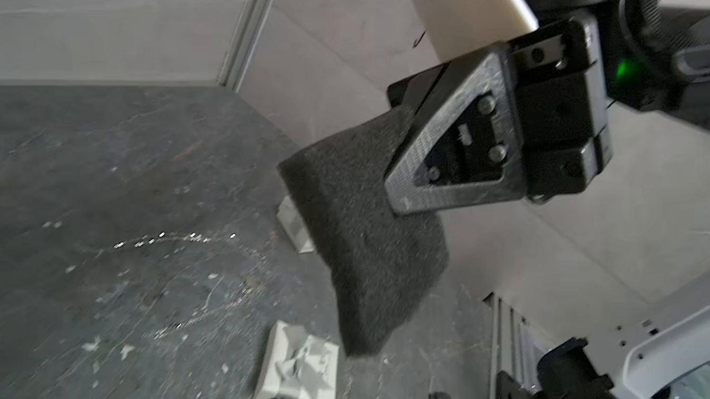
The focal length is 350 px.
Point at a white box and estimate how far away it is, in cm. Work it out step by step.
Position in the image: (300, 359)
Opposite edges: (263, 363), (335, 381)
Span in pixels = sqrt((335 - 263)^2 + (381 - 363)^2) = 74 px
Physical span ≈ 7.4 cm
Depth = focal length * physical span / span in pixels = 350 * 7.4 / 74 = 35.0 cm
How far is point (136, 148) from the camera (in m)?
0.471
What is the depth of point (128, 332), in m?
0.300
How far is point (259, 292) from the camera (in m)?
0.409
